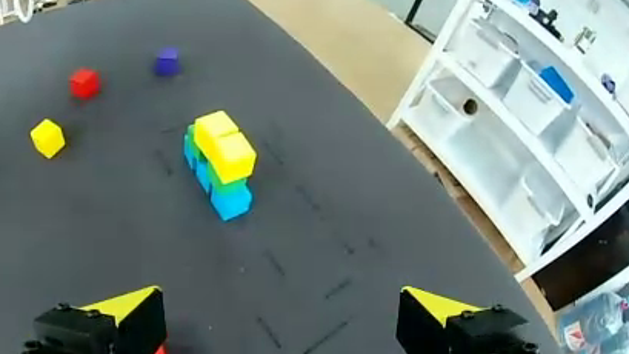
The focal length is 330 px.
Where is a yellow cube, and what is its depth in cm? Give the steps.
Location: (232, 162)
Edge pixels: (222, 137), (243, 178)
Apparent size = sqrt((243 - 222)^2 + (178 - 137)^2) = 46 px
True size: about 4.1 cm
Distance = focal length * true size / apparent size = 330 * 4.1 / 46 = 29.4 cm
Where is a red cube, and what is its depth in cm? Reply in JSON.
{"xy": [86, 82], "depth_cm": 37.2}
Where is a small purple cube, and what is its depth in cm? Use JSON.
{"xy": [168, 65], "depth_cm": 44.9}
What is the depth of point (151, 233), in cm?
30.2
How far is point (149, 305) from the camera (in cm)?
9.6
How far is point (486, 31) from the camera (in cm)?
115.7
